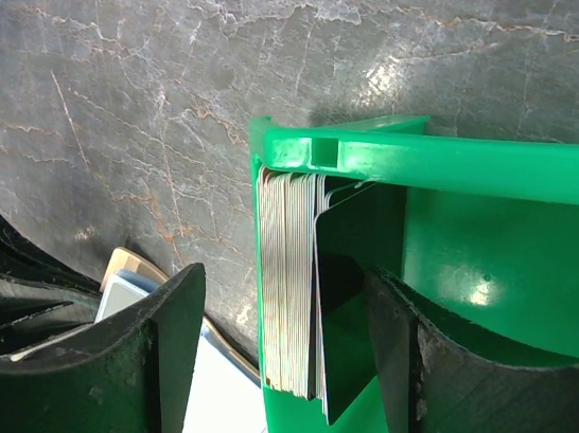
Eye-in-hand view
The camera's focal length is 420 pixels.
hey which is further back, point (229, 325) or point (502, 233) point (229, 325)
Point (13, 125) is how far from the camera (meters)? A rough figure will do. 0.31
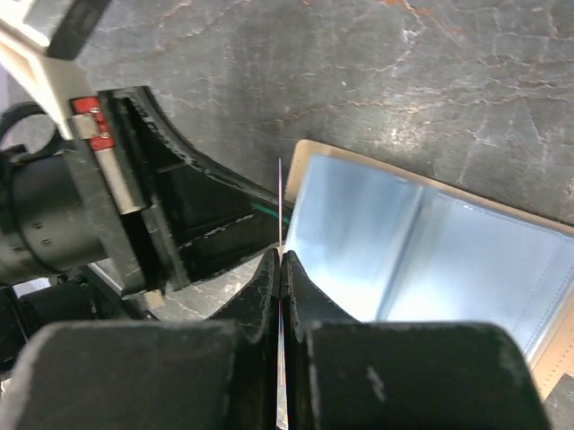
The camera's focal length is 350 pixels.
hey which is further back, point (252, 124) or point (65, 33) point (252, 124)
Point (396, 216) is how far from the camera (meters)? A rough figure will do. 0.19
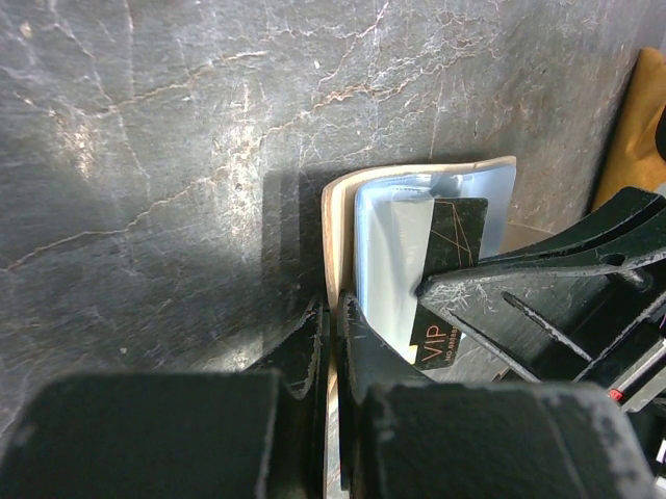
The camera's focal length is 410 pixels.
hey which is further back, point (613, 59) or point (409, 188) point (613, 59)
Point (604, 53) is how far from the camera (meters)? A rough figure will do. 0.34
